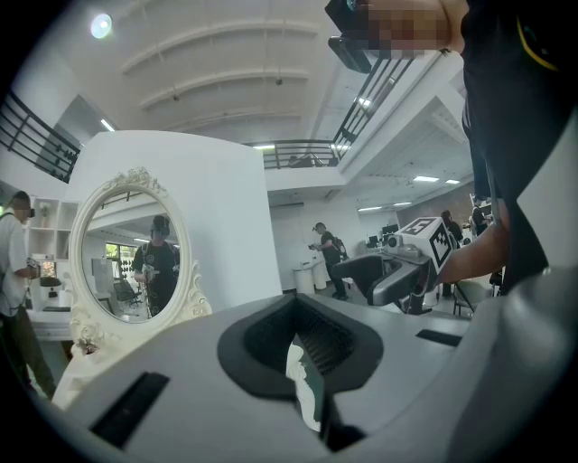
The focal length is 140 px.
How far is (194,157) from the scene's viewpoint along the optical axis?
0.985 m

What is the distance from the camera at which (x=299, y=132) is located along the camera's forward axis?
370.8cm

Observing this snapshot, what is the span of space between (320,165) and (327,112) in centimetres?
151.1

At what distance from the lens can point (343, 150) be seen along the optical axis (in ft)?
9.291

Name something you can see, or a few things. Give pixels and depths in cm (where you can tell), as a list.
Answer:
- mirror [131,249]
- white wall panel [227,218]: 93.9 cm

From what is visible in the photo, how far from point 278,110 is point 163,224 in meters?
4.403

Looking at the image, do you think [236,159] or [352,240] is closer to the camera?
[236,159]

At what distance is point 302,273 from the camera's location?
3156 mm

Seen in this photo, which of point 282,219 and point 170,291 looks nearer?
point 170,291

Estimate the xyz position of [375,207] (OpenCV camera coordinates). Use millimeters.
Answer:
(2682, -681, 3884)

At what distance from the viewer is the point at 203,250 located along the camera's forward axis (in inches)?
34.28

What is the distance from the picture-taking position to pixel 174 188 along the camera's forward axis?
2.979ft

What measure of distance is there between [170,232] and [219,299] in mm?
556

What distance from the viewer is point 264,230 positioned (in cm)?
97.0

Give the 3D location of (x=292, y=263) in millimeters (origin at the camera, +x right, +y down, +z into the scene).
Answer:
(45, 853, 3299)

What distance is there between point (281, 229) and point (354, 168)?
2170 millimetres

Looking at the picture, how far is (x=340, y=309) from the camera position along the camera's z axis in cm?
7.7

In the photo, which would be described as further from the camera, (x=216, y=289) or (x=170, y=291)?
(x=216, y=289)
